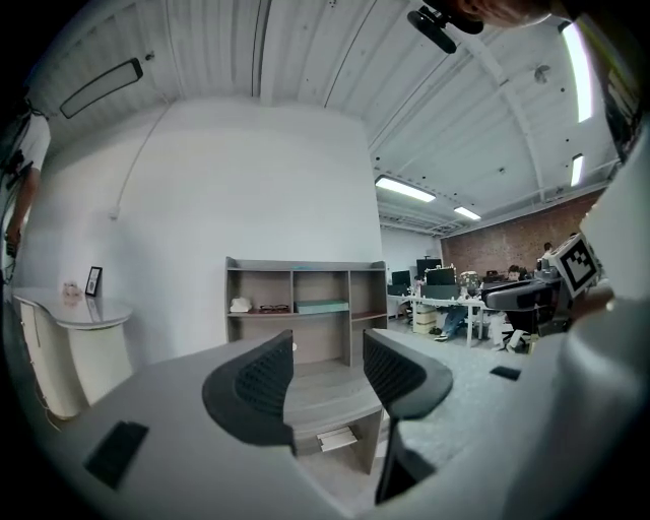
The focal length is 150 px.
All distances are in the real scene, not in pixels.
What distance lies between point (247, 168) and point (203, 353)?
3.591 feet

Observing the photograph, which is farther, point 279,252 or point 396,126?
point 396,126

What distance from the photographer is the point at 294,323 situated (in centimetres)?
80.8

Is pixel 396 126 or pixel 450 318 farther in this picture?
pixel 450 318

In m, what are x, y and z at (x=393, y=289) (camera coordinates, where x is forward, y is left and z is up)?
(3.187, -1.464, -0.711)

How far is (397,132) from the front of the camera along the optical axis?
56.36 inches

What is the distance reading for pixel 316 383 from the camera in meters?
0.595

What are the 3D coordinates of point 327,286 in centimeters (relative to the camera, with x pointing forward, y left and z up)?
(90.5, -0.2, -17.4)

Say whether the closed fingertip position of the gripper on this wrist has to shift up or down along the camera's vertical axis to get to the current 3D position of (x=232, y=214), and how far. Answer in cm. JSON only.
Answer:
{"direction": "up", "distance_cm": 30.1}

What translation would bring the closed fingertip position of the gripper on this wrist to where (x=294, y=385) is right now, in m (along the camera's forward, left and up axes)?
(0.464, 0.160, -0.532)

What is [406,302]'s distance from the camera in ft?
10.788

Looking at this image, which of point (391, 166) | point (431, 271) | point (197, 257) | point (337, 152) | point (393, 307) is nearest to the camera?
point (197, 257)

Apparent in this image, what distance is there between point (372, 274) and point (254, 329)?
0.796 m

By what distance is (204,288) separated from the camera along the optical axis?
0.681 meters

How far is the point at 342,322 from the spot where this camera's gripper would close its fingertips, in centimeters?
81.3

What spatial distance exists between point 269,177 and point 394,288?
10.388ft

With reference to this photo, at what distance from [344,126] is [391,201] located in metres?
2.252

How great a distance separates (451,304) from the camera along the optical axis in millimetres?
2031

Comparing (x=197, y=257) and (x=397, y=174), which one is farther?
(x=397, y=174)

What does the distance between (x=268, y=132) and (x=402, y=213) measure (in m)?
3.324

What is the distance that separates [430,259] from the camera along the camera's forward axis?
417.1cm

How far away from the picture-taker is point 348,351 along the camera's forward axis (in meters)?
0.765

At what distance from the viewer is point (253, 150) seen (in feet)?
2.837

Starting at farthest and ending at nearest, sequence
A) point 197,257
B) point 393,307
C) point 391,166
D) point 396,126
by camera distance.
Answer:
point 393,307
point 391,166
point 396,126
point 197,257

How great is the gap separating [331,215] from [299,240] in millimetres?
275

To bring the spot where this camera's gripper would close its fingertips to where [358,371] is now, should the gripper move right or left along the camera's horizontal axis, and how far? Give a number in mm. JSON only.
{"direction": "right", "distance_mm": 154}

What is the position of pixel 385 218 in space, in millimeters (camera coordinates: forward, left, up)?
(3883, -1556, 1044)
